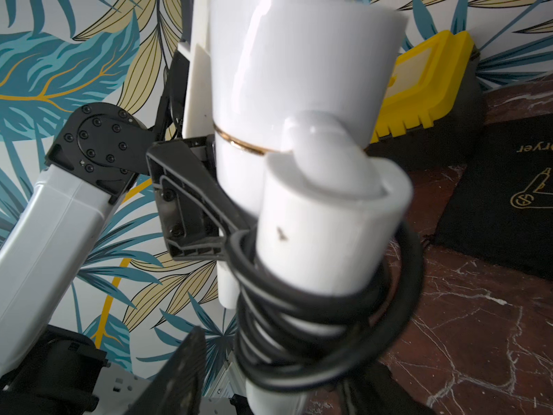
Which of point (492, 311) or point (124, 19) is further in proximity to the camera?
point (124, 19)

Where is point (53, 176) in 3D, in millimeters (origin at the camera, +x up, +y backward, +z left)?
(23, -181, 181)

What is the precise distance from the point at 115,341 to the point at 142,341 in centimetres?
5.7

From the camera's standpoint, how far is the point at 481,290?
337 mm

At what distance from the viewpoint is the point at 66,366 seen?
0.763 ft

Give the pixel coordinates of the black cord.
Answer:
(300, 323)

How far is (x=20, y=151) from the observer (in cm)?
42.5

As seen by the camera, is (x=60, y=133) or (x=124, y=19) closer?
(x=60, y=133)

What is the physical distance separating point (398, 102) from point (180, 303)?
63.6 cm

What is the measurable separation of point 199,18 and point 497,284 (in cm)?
44.1

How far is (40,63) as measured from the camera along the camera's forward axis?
1.408ft

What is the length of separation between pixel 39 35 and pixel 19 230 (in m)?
0.48

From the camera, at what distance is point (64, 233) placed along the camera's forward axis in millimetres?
192

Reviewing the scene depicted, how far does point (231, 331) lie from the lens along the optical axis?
0.67 m

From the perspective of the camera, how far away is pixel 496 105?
1.556 ft

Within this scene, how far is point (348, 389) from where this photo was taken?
0.258 ft

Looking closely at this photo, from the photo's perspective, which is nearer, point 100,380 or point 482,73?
point 100,380

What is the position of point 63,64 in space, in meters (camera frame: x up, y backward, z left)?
(0.268, -0.445, 0.427)
